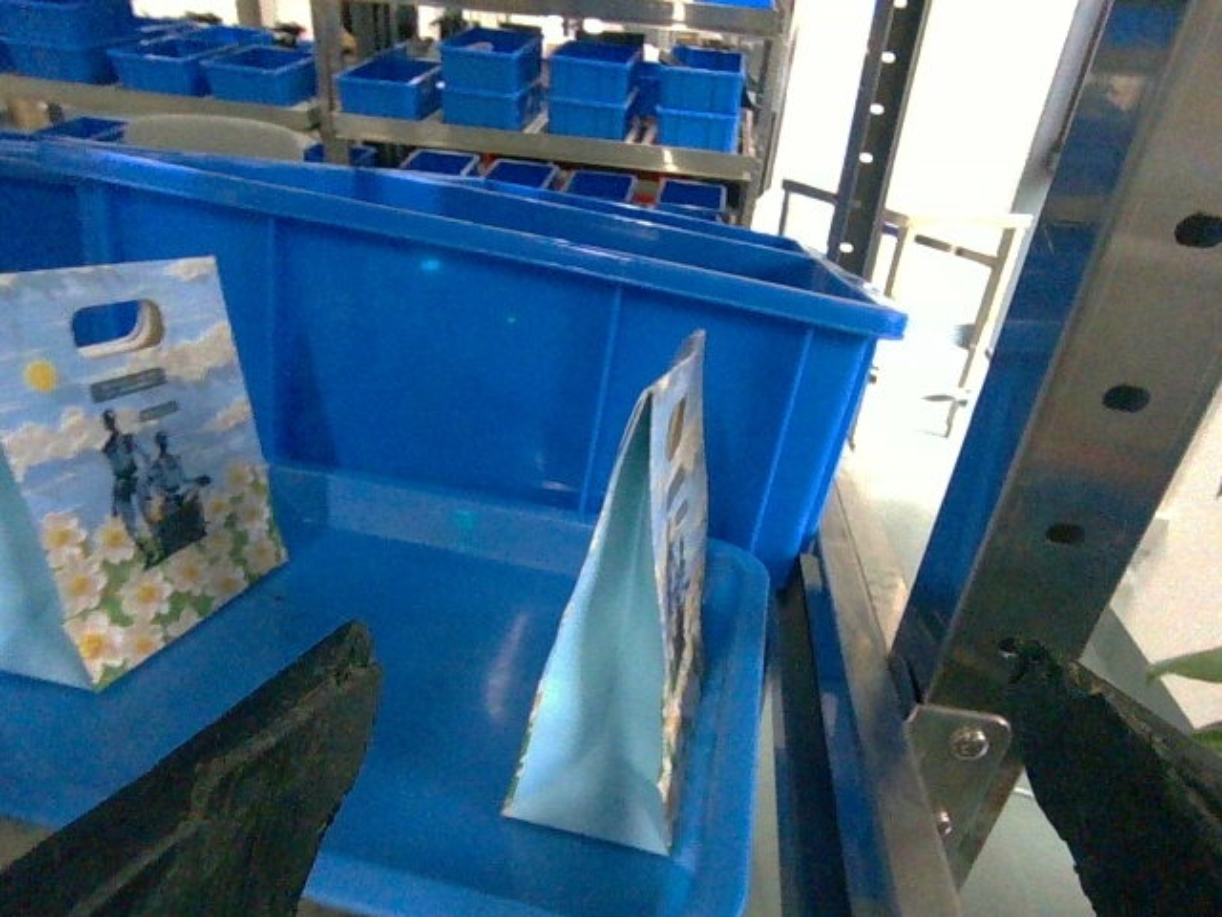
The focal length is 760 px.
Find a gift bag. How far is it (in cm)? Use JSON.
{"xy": [138, 524], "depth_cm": 31.8}
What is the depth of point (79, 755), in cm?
27.1
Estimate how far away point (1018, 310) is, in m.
0.253
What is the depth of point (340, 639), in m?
0.093
